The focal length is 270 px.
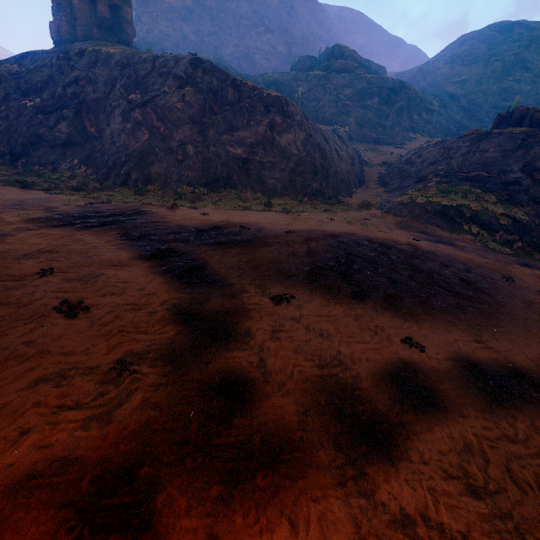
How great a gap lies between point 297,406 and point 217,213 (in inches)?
583

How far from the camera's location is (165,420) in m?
4.23

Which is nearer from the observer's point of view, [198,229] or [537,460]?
[537,460]

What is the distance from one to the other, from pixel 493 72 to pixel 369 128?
35859 mm

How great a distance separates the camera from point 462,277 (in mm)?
11188

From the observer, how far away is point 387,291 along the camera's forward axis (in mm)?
9273

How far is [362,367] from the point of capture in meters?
5.53

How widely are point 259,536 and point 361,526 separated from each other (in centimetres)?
123

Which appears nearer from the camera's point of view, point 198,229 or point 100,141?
point 198,229

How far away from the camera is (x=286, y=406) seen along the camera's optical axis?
467cm

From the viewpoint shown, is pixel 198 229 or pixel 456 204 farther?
pixel 456 204

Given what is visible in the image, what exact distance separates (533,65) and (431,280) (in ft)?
256

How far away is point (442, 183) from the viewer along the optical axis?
76.0ft

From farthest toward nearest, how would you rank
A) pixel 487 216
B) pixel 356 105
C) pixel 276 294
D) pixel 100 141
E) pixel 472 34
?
pixel 472 34, pixel 356 105, pixel 100 141, pixel 487 216, pixel 276 294

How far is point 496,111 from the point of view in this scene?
181 feet

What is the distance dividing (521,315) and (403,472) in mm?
7972

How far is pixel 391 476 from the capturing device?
3742 millimetres

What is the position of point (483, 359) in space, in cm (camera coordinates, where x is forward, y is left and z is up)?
(628, -495, -209)

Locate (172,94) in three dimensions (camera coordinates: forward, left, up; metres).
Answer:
(26.91, 9.71, 17.53)

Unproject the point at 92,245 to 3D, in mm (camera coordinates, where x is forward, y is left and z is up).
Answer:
(10688, 7030, 985)

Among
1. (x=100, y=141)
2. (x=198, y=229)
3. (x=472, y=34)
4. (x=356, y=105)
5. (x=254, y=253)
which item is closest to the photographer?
(x=254, y=253)

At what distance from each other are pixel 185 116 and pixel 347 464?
97.4 feet

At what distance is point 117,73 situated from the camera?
31.2m
